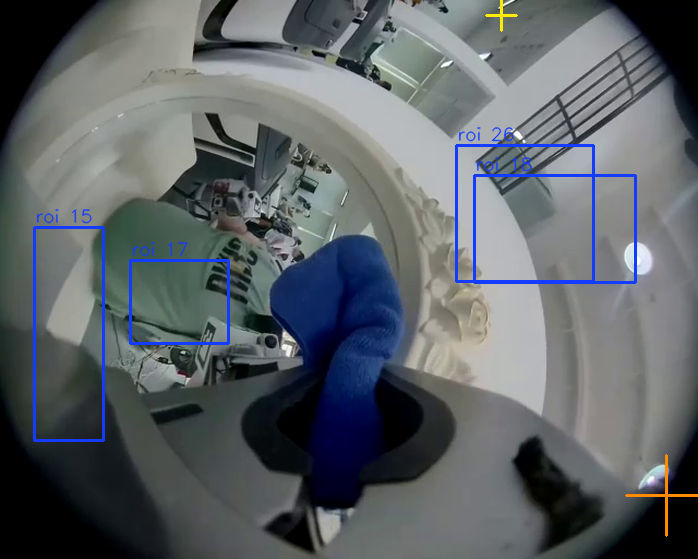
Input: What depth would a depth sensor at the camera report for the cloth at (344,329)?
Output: 99 millimeters
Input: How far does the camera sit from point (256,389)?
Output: 63 millimeters
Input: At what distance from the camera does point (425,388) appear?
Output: 65 millimeters
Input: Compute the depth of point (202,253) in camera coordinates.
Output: 392 millimeters
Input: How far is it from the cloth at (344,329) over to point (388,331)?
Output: 27 millimeters
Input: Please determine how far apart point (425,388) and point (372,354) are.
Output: 32 millimeters
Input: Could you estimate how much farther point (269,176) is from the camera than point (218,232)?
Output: 334 millimeters
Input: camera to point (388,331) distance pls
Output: 94 millimeters
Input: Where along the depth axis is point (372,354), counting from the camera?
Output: 85 millimeters
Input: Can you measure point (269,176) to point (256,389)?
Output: 1064 millimeters
